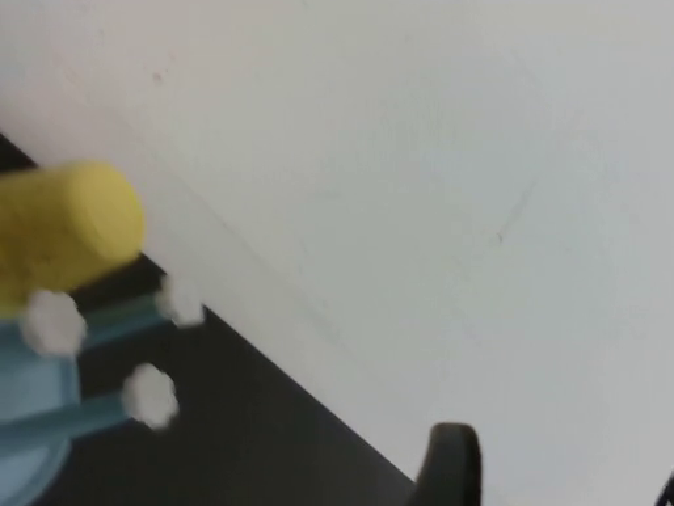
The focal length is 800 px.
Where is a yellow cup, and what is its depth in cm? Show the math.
Position in the image: (60, 230)
Edges: (72, 163), (72, 290)
Apparent size = 290 - 163 = 127 px
Real size ≈ 6.8 cm
Depth = focal length · real size / apparent size = 800 · 6.8 / 127 = 42.8 cm
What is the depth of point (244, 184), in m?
0.593
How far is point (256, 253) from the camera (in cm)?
65.1
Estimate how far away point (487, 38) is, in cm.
49.8
